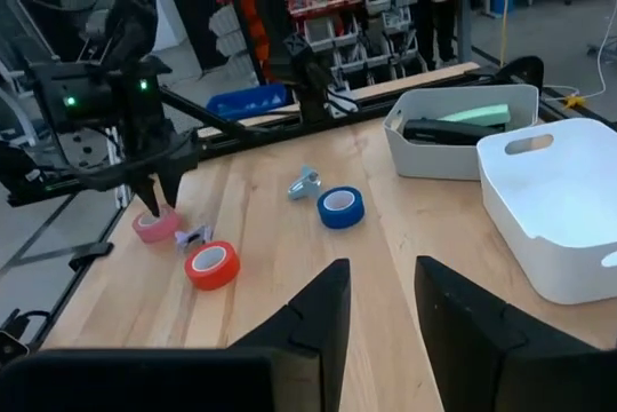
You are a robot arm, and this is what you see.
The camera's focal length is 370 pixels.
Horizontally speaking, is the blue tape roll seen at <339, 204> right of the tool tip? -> No.
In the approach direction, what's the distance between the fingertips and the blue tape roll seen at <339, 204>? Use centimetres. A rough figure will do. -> 38 cm.
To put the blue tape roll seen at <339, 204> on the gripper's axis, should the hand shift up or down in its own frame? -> Down.
